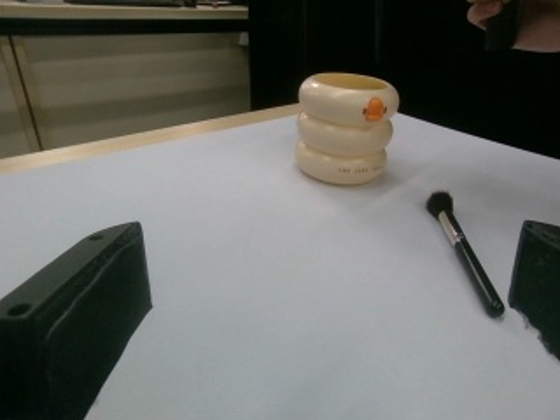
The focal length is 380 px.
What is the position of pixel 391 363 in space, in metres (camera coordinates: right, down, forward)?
(0.062, 0.086, 0.209)

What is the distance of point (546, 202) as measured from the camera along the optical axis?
390 mm

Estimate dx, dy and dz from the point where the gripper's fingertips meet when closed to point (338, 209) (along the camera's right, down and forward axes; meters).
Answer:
(0.042, -0.008, 0.242)

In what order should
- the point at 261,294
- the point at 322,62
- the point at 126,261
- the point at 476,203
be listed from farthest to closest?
the point at 322,62 > the point at 476,203 > the point at 261,294 > the point at 126,261

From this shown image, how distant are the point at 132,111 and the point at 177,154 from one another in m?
1.253

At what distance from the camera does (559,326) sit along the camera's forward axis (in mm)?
69

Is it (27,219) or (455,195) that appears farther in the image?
(455,195)

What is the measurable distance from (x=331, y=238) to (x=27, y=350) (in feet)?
0.882

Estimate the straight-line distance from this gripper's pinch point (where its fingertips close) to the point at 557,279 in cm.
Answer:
5.8

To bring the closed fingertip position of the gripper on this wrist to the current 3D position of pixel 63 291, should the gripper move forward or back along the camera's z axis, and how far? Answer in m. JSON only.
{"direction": "back", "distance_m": 0.050}

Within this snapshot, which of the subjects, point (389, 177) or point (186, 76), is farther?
point (186, 76)

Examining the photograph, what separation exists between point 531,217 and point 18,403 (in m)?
0.417

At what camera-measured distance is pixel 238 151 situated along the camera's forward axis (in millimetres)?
461

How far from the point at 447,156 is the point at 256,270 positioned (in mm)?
339

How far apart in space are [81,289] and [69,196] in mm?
321

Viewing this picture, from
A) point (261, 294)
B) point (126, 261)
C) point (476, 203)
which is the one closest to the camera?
point (126, 261)

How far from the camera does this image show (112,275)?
7.6cm

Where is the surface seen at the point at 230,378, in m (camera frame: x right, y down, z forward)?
(-0.026, 0.088, 0.197)

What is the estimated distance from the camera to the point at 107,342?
0.074 m

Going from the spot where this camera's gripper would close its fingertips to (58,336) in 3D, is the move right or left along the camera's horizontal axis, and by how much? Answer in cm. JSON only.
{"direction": "left", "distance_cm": 4.8}

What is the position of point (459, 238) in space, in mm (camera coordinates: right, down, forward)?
(146, 23, 304)

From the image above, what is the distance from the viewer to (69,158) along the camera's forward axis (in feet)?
1.531

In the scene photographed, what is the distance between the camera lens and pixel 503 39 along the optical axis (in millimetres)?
323

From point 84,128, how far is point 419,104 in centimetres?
120.5

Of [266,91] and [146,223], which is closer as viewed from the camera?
[146,223]

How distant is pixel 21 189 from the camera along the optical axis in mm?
351

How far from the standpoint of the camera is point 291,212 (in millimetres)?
345
